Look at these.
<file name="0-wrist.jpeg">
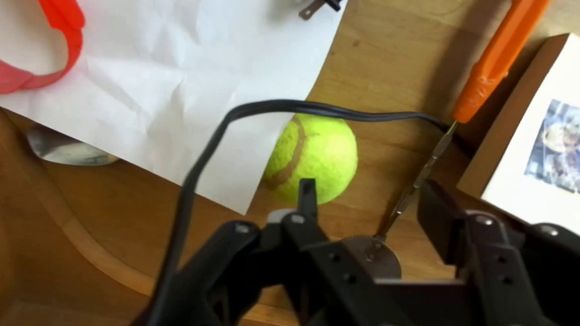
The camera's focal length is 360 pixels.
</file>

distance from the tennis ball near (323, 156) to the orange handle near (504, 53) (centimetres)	12.0
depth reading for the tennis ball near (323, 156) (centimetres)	19.7
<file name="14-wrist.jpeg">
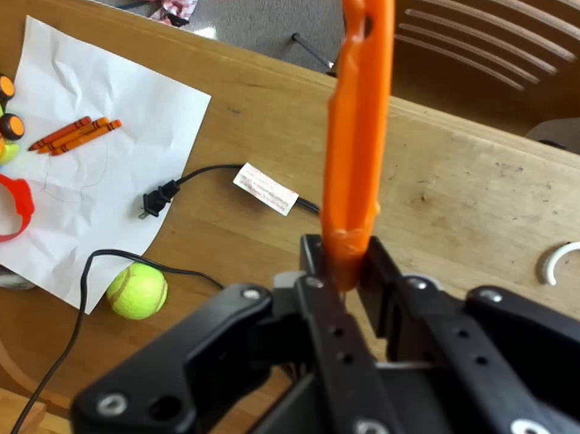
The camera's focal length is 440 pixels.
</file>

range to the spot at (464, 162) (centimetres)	46.9
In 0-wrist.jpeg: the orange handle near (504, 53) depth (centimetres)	20.2
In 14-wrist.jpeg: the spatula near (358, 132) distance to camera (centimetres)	13.6
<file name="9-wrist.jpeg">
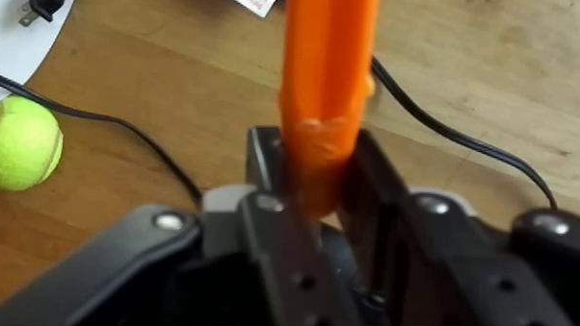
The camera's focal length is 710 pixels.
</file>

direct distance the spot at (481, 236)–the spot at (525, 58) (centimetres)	38.7
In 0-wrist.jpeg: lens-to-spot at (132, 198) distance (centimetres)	29.5
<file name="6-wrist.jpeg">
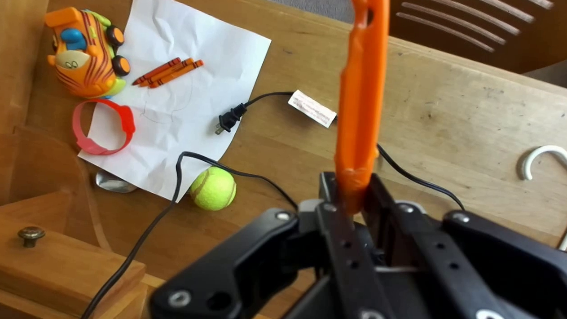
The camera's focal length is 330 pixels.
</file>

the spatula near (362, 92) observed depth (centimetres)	13.3
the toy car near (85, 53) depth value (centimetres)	44.7
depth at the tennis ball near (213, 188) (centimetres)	44.8
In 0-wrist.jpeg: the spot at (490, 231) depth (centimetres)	11.5
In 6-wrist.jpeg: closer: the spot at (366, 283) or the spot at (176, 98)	spot at (366, 283)
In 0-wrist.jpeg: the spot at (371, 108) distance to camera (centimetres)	24.0
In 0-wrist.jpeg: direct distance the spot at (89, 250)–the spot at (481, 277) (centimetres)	31.9
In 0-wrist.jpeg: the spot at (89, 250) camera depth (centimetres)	31.5
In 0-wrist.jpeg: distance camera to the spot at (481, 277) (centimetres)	8.7
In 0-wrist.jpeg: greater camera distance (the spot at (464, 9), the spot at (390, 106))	spot at (390, 106)
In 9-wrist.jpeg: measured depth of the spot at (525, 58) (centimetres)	48.6
